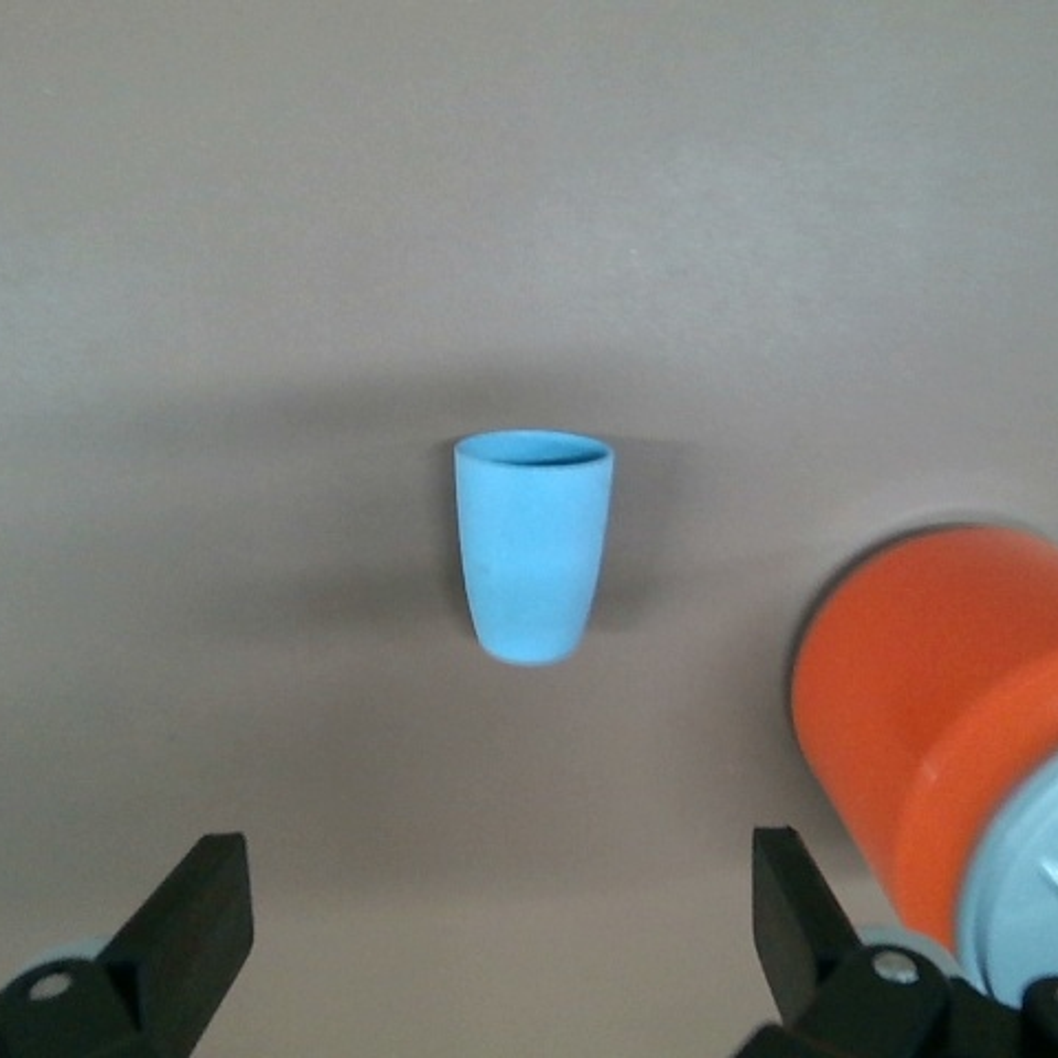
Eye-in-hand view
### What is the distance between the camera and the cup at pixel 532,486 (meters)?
About 0.385 m.

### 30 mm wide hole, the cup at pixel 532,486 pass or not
Nope.

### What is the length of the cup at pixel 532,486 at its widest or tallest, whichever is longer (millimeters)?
About 122 mm.

